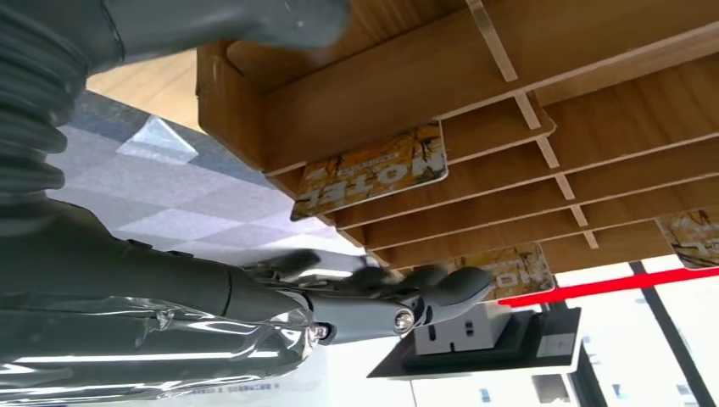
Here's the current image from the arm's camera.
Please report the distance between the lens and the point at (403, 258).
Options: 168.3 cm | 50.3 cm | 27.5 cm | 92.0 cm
27.5 cm
